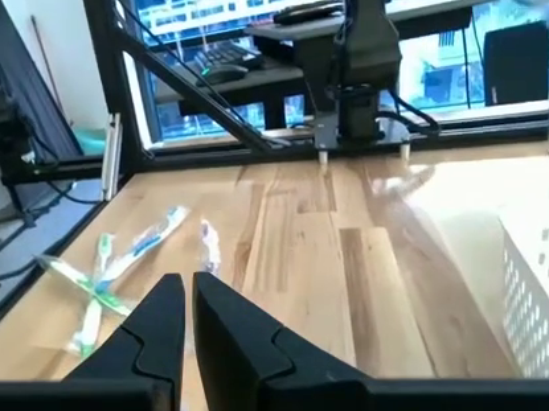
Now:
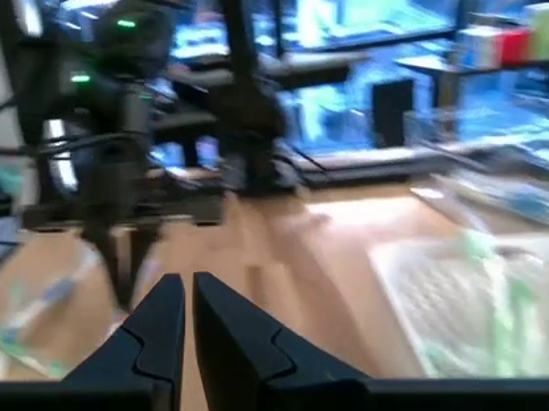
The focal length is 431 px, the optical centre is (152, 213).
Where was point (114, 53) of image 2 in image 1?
moved
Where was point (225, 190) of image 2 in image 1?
[316, 150]
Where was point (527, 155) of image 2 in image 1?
out of view
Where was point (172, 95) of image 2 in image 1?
[256, 52]
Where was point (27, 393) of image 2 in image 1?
on the gripper
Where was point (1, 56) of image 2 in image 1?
[89, 14]
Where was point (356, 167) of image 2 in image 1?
[479, 123]
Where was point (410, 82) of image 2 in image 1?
[541, 24]
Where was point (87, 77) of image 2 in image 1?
moved
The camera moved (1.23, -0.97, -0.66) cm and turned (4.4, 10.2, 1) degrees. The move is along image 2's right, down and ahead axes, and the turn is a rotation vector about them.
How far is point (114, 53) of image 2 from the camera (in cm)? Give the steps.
Match in image 1: it moved, so can't triangulate
Depth by eye ≈ 35.8 cm
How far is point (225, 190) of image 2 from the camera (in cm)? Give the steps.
Match in image 1: (316, 150)
Lens distortion: small
With the camera's turn undone = (316, 150) rotated by (-4.4, -10.2, -1) degrees = (231, 184)
Parallax in x = 231 − 225 = 6 px, too small to triangulate
Depth by eye ≈ 67.9 cm
